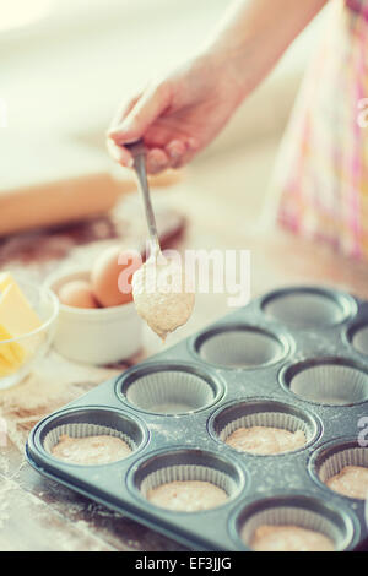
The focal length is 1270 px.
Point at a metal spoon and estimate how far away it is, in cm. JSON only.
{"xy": [145, 190], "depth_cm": 96.0}
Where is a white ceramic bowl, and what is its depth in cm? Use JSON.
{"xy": [96, 329], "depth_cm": 102.3}
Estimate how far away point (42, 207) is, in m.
1.243
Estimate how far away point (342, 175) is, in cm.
119.9
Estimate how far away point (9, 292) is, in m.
0.974
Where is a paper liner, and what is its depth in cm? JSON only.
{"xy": [292, 520], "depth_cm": 84.1}
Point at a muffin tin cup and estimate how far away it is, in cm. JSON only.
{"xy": [296, 517], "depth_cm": 84.1}
